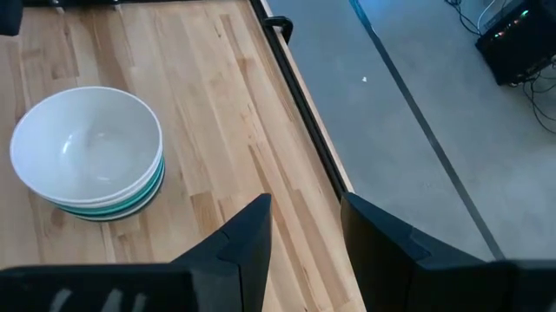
my fingertips and the white bowl located at (85,146): how far apart?
a) 37.9 cm
b) 81.2 cm
c) 173.9 cm
d) 372.3 cm
a)
